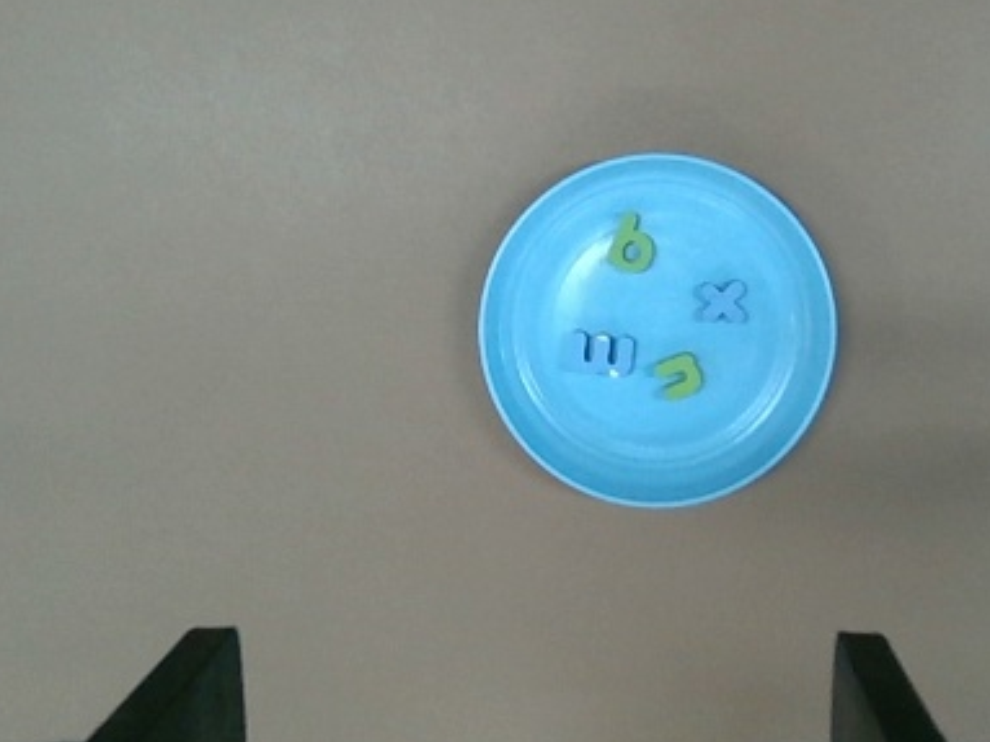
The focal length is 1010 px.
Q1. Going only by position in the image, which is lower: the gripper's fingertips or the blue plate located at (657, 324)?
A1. the gripper's fingertips

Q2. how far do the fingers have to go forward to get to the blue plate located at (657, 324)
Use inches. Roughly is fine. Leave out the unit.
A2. 16

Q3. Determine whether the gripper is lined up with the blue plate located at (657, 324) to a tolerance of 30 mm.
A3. no

